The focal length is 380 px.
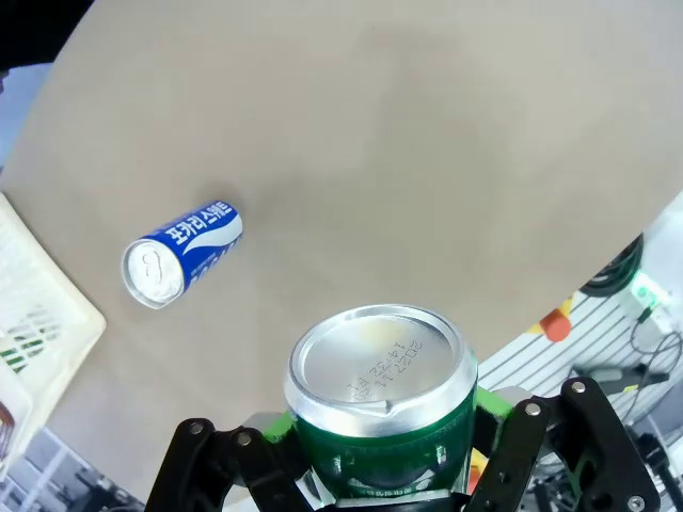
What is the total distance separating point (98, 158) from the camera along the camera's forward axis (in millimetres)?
343

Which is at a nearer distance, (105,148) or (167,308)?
(105,148)

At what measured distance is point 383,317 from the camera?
0.407 ft

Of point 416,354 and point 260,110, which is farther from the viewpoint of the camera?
point 260,110

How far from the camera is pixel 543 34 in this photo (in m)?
0.277

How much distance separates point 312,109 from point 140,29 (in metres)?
0.203

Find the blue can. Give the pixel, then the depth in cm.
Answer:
[181,253], 25.0 cm

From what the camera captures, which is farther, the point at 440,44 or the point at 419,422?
the point at 440,44

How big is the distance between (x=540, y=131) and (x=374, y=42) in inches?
6.83

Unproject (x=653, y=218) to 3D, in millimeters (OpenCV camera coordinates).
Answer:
(347, -64, 338)

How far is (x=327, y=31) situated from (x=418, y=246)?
21.8cm

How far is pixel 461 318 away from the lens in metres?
0.394

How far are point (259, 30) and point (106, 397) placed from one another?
521 millimetres

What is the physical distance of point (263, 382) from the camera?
0.439m

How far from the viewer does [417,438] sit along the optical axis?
9.4cm

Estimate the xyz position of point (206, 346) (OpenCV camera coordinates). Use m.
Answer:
(-0.164, 0.083, 0.424)

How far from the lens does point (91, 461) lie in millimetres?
552

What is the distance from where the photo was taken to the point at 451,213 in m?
0.351
